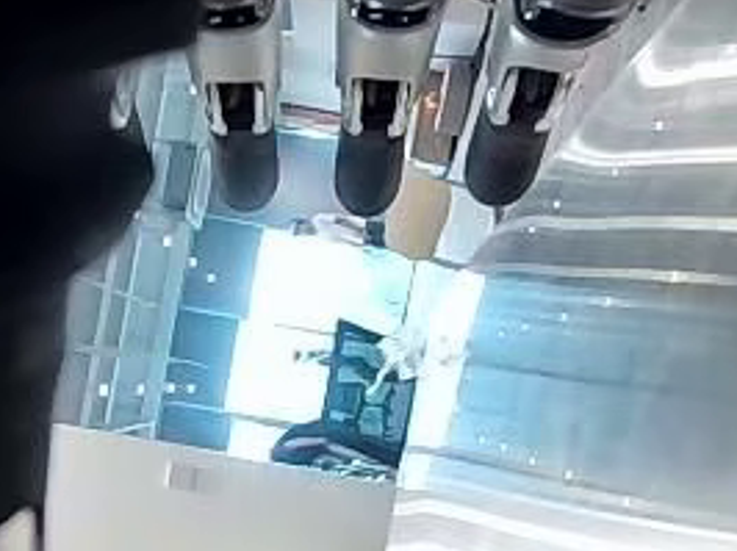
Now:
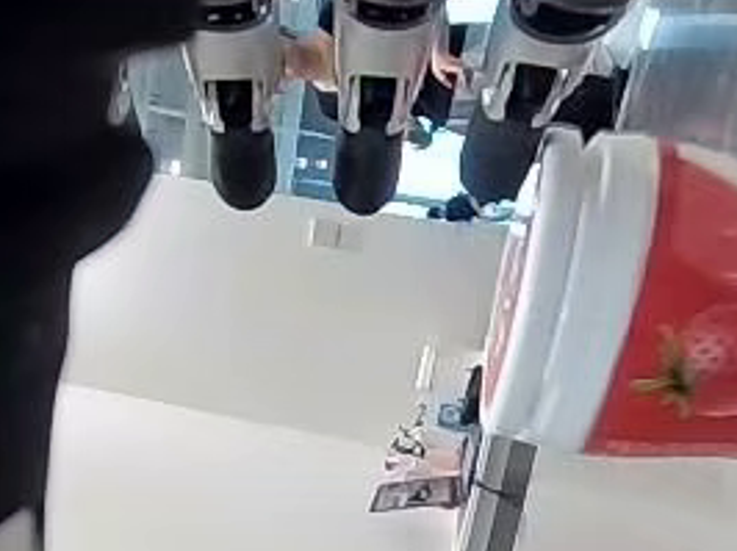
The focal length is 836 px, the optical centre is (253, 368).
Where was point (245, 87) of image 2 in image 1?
on the gripper
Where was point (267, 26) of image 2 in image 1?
on the gripper
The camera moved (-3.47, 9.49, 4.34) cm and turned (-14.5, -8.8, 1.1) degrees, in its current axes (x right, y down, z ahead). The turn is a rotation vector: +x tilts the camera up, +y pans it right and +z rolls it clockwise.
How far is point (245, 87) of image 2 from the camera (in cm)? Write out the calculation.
Match in image 1: it moves with the camera, so can't triangulate
Depth by eye ≈ 16.2 cm
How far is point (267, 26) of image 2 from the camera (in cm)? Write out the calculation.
Match in image 1: it moves with the camera, so can't triangulate
Depth by eye ≈ 14.6 cm
